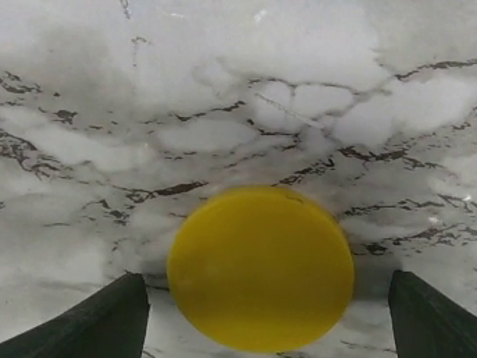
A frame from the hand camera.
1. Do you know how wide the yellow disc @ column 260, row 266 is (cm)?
4.9 cm
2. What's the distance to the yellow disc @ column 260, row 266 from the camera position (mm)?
144 mm
